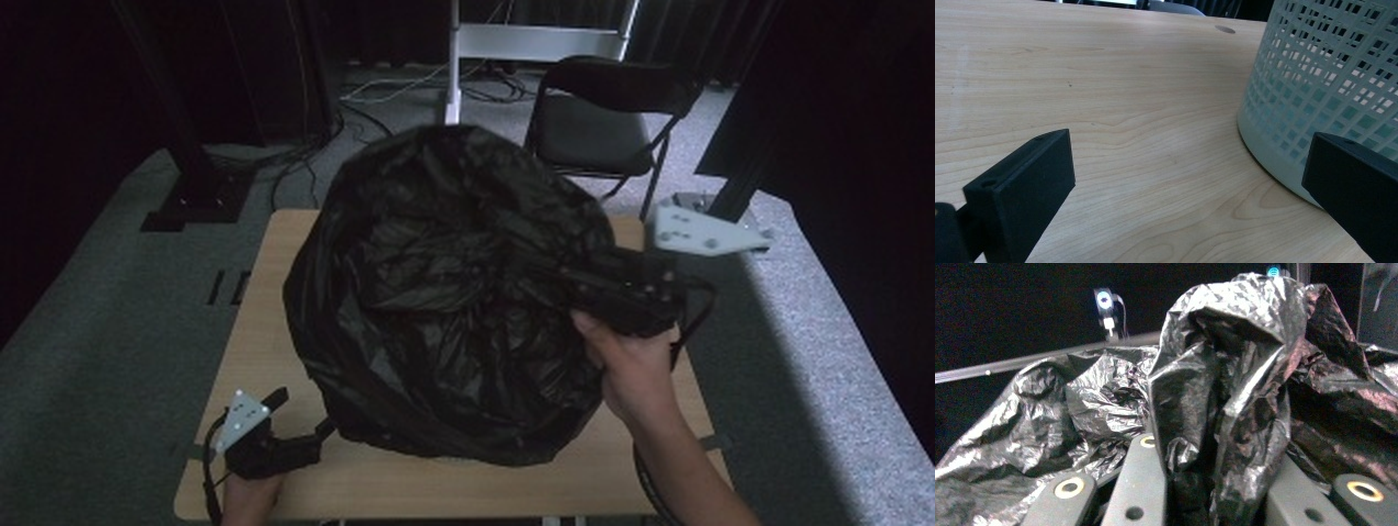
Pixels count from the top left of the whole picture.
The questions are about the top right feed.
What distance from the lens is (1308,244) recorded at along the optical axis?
171mm

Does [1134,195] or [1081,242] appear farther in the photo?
[1134,195]

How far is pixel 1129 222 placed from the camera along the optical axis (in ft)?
0.506

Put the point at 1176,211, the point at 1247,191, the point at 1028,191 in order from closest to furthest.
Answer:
the point at 1028,191, the point at 1176,211, the point at 1247,191

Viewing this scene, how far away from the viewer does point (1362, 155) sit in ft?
0.237

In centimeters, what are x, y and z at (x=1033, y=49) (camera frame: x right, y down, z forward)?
(-16.4, -10.0, 29.1)

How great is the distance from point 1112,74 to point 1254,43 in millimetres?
354

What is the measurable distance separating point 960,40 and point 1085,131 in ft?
0.687

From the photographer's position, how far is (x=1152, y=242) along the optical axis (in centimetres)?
14.8

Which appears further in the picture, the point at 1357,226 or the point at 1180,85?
the point at 1180,85

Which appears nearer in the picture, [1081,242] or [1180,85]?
[1081,242]

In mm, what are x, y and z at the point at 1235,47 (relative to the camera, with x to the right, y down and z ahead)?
(133, -160, 457)

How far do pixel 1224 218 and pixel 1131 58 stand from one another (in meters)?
0.244

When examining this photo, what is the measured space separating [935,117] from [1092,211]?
0.488 ft

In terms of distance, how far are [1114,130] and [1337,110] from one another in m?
0.168

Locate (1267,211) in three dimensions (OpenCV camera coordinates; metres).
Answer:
(0.078, 0.062, 0.185)

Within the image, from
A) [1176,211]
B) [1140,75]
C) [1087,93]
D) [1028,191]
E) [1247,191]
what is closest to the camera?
[1028,191]

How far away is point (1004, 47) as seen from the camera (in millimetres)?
282

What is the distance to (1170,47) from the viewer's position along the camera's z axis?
15.32 inches

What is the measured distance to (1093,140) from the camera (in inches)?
7.92

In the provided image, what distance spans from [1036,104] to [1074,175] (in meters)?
0.159

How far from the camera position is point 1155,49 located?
37.4 cm

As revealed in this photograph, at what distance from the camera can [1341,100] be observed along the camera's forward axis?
14.3 cm
